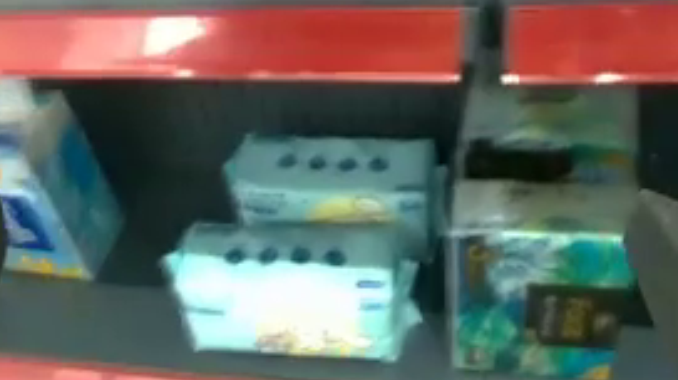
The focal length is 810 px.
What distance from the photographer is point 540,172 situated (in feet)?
2.090

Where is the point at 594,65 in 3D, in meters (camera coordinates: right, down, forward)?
(0.130, -0.063, 0.437)

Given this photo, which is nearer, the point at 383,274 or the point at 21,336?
the point at 383,274

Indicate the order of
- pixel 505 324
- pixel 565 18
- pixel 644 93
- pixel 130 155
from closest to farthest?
pixel 565 18 → pixel 505 324 → pixel 644 93 → pixel 130 155

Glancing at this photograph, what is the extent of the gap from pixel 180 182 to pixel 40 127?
0.687ft

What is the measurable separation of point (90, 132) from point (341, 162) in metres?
0.323

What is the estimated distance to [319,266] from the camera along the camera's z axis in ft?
2.331

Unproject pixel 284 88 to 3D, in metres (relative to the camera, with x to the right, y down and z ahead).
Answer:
(-0.058, -0.105, 0.861)

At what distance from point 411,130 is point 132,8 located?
445 millimetres

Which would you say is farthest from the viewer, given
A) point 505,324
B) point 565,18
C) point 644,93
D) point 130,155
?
point 130,155

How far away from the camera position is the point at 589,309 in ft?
2.125

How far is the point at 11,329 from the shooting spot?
827 mm

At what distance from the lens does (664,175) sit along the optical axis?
0.864 metres

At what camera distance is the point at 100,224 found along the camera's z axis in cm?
86.6

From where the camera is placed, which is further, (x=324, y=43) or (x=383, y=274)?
(x=383, y=274)

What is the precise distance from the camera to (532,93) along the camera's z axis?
705 mm

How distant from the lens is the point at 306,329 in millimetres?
722

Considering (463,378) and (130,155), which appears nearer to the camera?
(463,378)

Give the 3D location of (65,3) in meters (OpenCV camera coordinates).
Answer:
(-0.165, -0.112, 0.486)

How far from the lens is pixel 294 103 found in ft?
2.857

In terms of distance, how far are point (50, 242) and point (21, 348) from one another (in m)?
0.115

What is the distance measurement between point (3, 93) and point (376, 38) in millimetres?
459

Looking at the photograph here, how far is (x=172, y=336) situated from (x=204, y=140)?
9.53 inches
